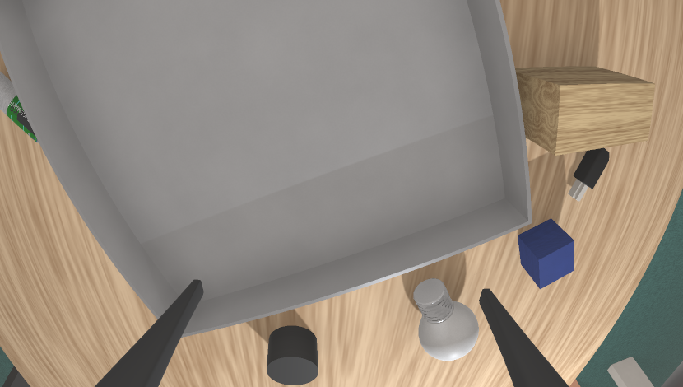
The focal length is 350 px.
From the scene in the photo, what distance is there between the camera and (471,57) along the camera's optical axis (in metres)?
0.20

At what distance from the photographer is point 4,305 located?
0.855 feet

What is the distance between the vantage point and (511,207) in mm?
233

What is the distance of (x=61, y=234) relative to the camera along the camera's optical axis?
228 mm

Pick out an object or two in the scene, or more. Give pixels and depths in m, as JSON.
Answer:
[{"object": "tray", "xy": [273, 137], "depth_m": 0.210}, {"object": "plug", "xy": [588, 171], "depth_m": 0.230}, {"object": "cylinder", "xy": [292, 356], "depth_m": 0.257}, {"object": "block", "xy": [583, 108], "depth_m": 0.156}, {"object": "battery", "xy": [11, 103], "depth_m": 0.159}, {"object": "bulb", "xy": [444, 322], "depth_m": 0.247}]

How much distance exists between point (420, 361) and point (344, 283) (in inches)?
6.79

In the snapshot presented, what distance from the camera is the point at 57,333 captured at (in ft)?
0.92

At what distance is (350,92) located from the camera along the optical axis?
0.663 ft

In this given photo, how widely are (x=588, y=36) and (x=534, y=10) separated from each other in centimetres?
5.5

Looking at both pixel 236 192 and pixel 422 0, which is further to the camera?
pixel 236 192

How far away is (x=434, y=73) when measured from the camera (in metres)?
0.20

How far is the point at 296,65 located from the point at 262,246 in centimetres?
12.7

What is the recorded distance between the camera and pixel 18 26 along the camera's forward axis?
14.1cm

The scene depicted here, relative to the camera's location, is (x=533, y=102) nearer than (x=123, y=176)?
Yes

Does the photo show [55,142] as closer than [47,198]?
Yes

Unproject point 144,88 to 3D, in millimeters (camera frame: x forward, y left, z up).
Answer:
(187, 123, 65)

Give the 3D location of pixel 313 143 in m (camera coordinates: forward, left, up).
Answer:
(0.214, 0.018, 0.031)

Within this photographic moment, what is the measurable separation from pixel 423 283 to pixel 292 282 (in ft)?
0.32
